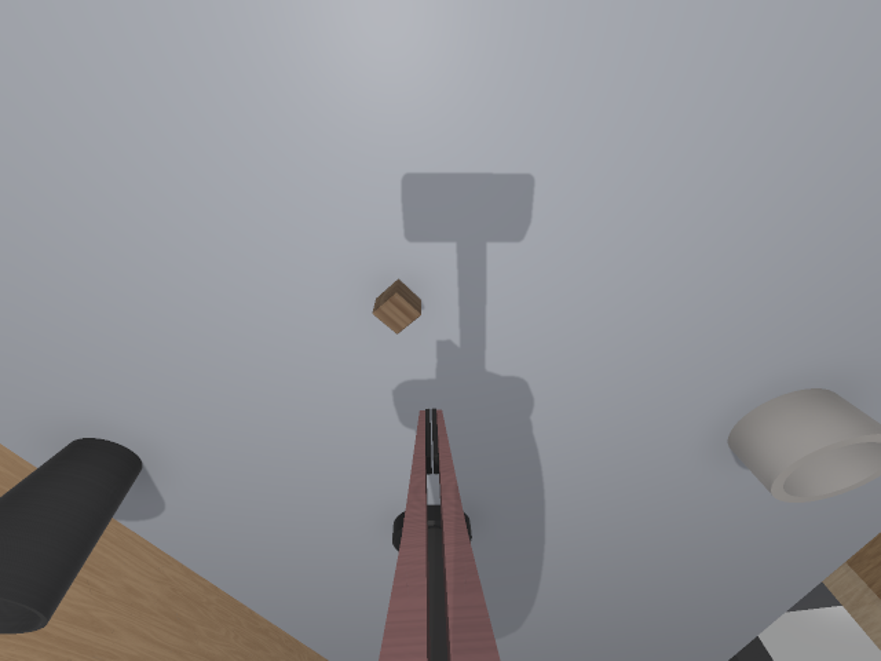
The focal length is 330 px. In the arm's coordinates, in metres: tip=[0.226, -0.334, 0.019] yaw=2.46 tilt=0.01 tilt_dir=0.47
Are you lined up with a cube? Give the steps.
Cube: pixel (397, 306)
Going straight down, the gripper lands at: (427, 302)
Gap right in the image: about -0.017 m
Gap up in the image: about 0.010 m
Image right, in the arm's axes = (cos(yaw), sin(yaw)) = (cos(2.46), sin(2.46)) = (-0.777, 0.630)
Image up, in the arm's axes = (-sin(yaw), cos(yaw)) = (-0.630, -0.777)
Move = gap right * image right + gap up * image up = -0.017 * (-0.777, 0.630) + 0.010 * (-0.630, -0.777) = (0.007, -0.018) m
Goal = tip + move = (0.226, -0.334) + (0.007, -0.018) = (0.233, -0.352) m
Length of the move = sqrt(0.007^2 + (-0.018)^2) = 0.019 m
Lined up (within 0.02 m)? 0.019 < 0.02, so yes
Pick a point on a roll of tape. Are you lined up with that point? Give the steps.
Roll of tape: pixel (804, 437)
Going straight down, the gripper lands at: (427, 302)
Gap right in the image: about 0.295 m
Gap up in the image: about -0.112 m
Image right, in the arm's axes = (cos(yaw), sin(yaw)) = (cos(2.46), sin(2.46)) = (-0.777, 0.630)
Image up, in the arm's axes = (-sin(yaw), cos(yaw)) = (-0.630, -0.777)
Move = gap right * image right + gap up * image up = 0.295 * (-0.777, 0.630) + (-0.112) * (-0.630, -0.777) = (-0.159, 0.273) m
Goal = tip + move = (0.226, -0.334) + (-0.159, 0.273) = (0.067, -0.061) m
Length of the move = sqrt((-0.159)^2 + 0.273^2) = 0.316 m
Lined up (within 0.02 m)? 0.316 >= 0.02, so no
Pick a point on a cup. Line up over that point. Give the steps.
Cup: pixel (57, 526)
Going straight down, the gripper lands at: (427, 302)
Gap right in the image: about -0.260 m
Gap up in the image: about -0.129 m
Image right, in the arm's axes = (cos(yaw), sin(yaw)) = (cos(2.46), sin(2.46)) = (-0.777, 0.630)
Image up, in the arm's axes = (-sin(yaw), cos(yaw)) = (-0.630, -0.777)
Move = gap right * image right + gap up * image up = -0.260 * (-0.777, 0.630) + (-0.129) * (-0.630, -0.777) = (0.283, -0.064) m
Goal = tip + move = (0.226, -0.334) + (0.283, -0.064) = (0.509, -0.398) m
Length of the move = sqrt(0.283^2 + (-0.064)^2) = 0.290 m
Lined up before moving (within 0.02 m)? 0.290 >= 0.02, so no
